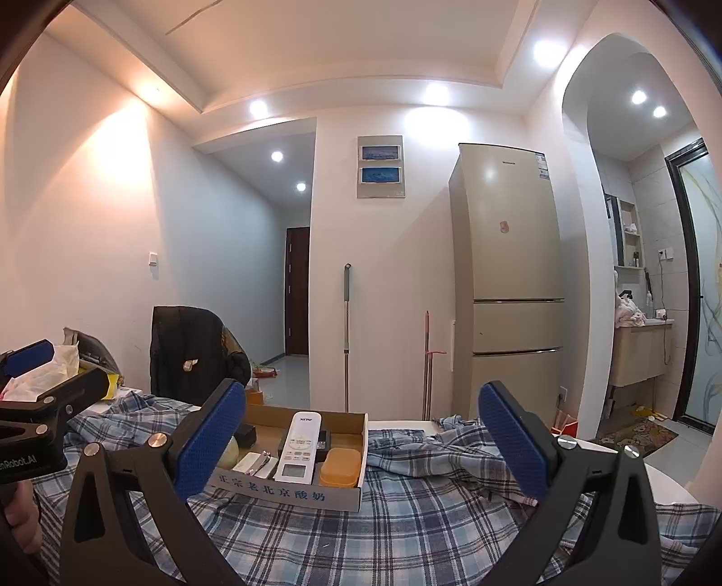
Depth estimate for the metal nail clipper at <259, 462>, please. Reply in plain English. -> Around 28 cm.
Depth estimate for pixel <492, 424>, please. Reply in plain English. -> Around 9 cm.
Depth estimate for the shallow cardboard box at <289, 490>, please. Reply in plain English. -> Around 23 cm.
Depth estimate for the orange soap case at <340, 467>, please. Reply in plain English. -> Around 27 cm.
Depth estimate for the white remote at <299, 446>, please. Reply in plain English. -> Around 30 cm.
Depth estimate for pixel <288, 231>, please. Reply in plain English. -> Around 455 cm.
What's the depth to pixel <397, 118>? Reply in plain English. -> It's 173 cm away.
